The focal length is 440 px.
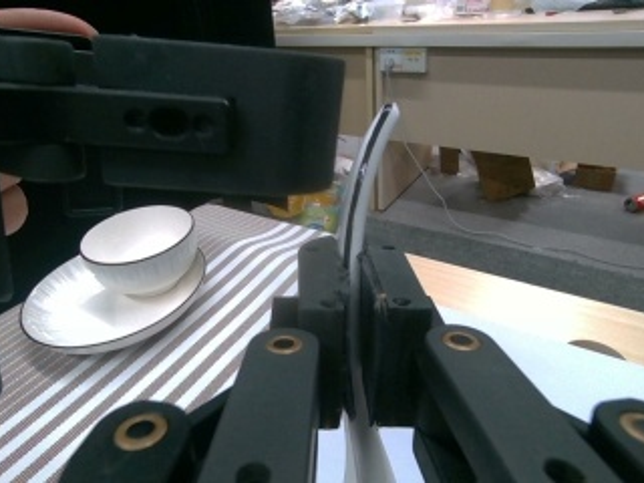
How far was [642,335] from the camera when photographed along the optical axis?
396mm

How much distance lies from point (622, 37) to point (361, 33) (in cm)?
79.8

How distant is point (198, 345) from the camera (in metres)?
0.398

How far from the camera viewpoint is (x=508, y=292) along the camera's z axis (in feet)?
1.503

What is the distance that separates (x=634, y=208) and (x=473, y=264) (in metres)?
0.771

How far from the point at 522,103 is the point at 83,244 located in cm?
144.0

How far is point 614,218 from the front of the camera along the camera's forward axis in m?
1.774

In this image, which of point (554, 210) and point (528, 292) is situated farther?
point (554, 210)

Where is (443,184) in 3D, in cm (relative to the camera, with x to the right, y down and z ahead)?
(58.8, -27.8, 214.9)

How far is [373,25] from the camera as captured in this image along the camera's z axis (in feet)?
5.261

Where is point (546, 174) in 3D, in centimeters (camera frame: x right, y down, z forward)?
(101.1, -30.4, 200.9)

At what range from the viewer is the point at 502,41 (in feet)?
4.470

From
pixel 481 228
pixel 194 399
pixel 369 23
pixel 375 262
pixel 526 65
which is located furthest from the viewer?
pixel 481 228

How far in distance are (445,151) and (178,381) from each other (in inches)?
82.28

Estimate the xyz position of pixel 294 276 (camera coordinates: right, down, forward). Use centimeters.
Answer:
(-3.0, 3.8, 47.6)

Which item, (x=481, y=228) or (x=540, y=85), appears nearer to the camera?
(x=540, y=85)

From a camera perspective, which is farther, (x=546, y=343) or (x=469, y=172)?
(x=469, y=172)

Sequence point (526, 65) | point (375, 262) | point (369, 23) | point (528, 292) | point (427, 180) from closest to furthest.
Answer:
1. point (375, 262)
2. point (528, 292)
3. point (526, 65)
4. point (369, 23)
5. point (427, 180)

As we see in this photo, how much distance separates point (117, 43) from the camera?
0.069m

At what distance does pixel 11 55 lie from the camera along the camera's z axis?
6.7 centimetres

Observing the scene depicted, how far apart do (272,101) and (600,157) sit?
1.649m

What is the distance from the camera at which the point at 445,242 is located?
173.2cm
